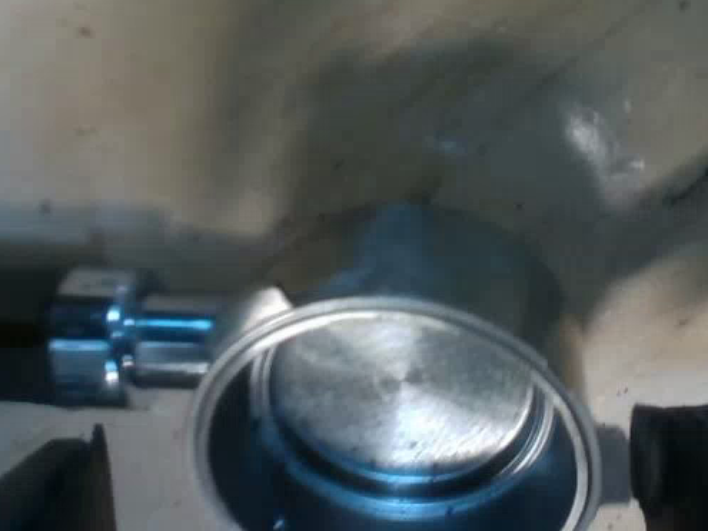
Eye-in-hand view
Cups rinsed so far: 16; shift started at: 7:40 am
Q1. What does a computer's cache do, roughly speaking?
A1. Keeps often-used data quickly accessible

Q2. Estimate the real-world distance between the point at x=93, y=5 and the metal holder at x=396, y=434. (Unit: cm)
A2. ~8.3 cm

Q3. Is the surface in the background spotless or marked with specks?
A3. Marked with dark specks

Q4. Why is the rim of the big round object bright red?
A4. The rim isn't red; it's a silvery, shiny metal colour.

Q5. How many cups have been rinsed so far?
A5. So far, 16 cups have been rinsed.

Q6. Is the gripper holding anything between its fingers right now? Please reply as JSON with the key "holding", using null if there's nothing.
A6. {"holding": null}

